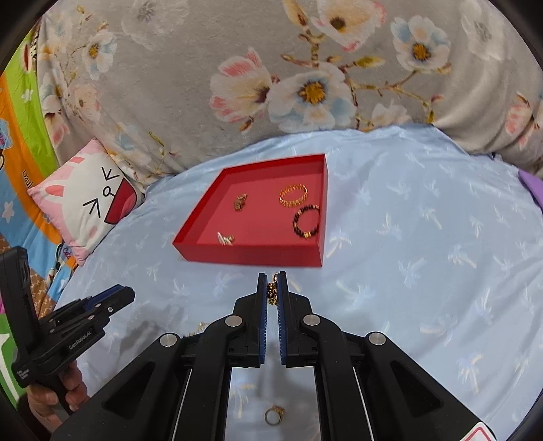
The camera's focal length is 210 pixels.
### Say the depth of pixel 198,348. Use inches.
Roughly 2.3 inches from the viewpoint.

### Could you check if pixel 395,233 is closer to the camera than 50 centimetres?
yes

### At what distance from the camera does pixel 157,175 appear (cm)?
It's about 67.8 centimetres away.

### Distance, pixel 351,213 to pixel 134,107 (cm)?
approx 64.9 centimetres

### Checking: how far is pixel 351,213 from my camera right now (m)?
That's 0.330 metres.

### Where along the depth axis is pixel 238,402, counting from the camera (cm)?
Somewhere near 16.8 centimetres.

